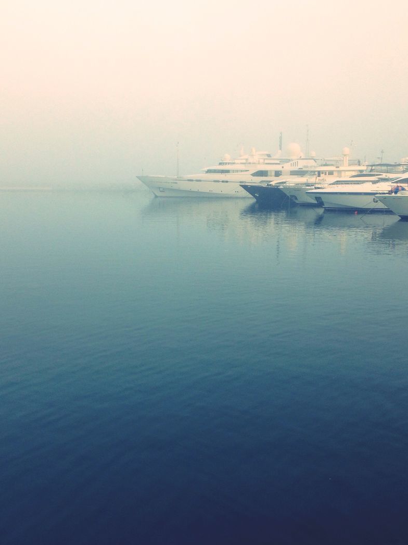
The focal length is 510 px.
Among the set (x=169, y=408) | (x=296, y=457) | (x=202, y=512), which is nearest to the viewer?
(x=202, y=512)

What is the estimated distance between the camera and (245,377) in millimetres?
17225

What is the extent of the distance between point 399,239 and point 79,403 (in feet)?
149

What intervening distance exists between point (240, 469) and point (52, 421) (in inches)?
214

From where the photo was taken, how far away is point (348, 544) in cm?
970

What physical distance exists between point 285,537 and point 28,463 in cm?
616

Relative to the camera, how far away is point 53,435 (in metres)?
13.4

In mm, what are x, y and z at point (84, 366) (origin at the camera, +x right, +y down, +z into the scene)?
(-4255, 3313, 18218)

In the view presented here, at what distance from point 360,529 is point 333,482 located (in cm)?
147

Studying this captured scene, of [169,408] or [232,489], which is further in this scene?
[169,408]

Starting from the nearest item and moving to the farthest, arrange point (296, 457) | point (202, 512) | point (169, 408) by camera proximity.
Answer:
point (202, 512) < point (296, 457) < point (169, 408)

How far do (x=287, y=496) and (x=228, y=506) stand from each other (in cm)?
132

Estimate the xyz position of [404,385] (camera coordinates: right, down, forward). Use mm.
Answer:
(6406, 3608, 16554)

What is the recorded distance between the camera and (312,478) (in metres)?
11.6

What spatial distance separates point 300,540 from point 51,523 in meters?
4.85

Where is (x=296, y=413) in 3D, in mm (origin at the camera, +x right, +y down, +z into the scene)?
(2612, 3983, 14609)

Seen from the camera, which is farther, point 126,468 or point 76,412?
point 76,412

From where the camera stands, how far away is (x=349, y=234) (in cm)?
5798

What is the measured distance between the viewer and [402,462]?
12275mm

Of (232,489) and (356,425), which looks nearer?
(232,489)

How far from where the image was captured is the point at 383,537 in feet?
32.4

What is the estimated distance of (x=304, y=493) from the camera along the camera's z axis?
11129 millimetres

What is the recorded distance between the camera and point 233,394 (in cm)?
1585
